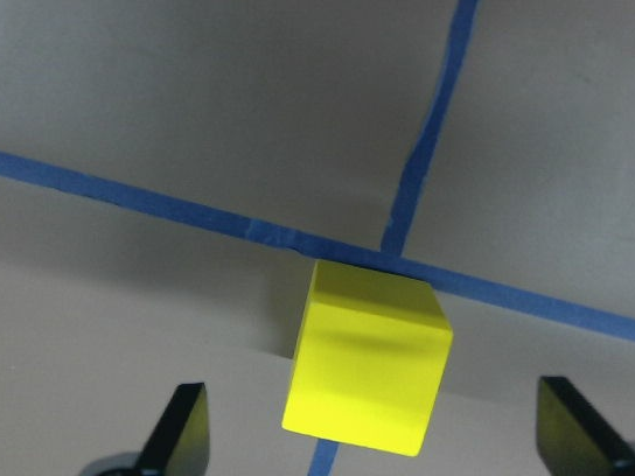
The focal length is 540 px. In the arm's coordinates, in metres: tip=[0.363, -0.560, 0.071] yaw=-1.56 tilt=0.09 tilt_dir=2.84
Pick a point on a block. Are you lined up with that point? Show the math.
Block: pixel (376, 335)
Spot straight below the gripper: (365, 354)
Offset right in the picture ≈ 0.004 m
Offset up in the picture ≈ 0.007 m
Picture right, in the arm's axes = (cos(yaw), sin(yaw)) = (cos(-1.56), sin(-1.56)) = (0.011, -1.000)
Picture up, in the arm's axes = (-sin(yaw), cos(yaw)) = (1.000, 0.011)
Move = offset right × picture right + offset up × picture up = 0.004 × (0.011, -1.000) + 0.007 × (1.000, 0.011) = (0.007, -0.004) m
Target = tip + move = (0.363, -0.560) + (0.007, -0.004) = (0.370, -0.564) m
Distance to move = √(0.007² + (-0.004)²) = 0.008 m
Lined up (within 0.02 m)? 0.008 < 0.02, so yes
